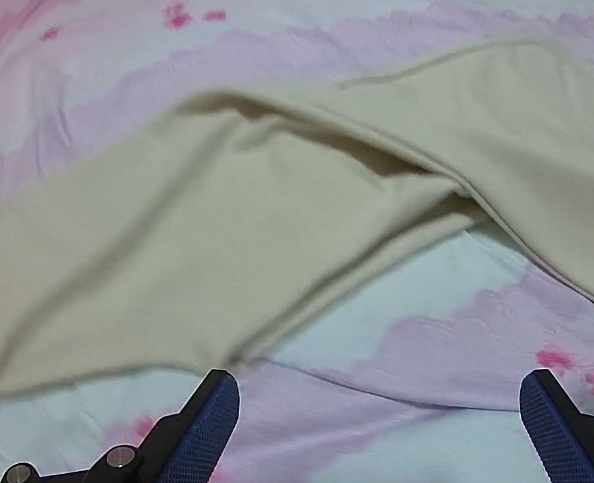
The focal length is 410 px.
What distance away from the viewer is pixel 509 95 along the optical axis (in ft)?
1.366

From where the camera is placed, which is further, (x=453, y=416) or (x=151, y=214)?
(x=151, y=214)

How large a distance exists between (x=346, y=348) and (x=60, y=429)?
0.856 ft

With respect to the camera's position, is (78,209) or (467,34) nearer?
(78,209)

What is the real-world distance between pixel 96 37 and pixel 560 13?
29.60 inches

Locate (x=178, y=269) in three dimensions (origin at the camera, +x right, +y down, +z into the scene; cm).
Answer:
(-10.0, 2.2, 32.9)

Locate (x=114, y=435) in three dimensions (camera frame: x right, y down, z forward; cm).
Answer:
(-15.7, 15.2, 28.1)

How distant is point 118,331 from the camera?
1.003 feet

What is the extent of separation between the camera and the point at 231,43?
452 millimetres

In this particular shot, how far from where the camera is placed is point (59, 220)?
36.7cm

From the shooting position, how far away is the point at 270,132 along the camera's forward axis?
0.380 metres

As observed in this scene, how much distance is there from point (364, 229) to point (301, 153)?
3.88 inches

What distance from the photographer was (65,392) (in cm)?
29.0

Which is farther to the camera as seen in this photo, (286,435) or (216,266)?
(216,266)

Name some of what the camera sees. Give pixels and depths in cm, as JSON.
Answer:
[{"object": "pants", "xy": [278, 212], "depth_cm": 34.6}]

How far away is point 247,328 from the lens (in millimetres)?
298

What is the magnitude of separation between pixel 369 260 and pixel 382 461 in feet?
0.507

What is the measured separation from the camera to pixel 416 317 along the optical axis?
0.999ft
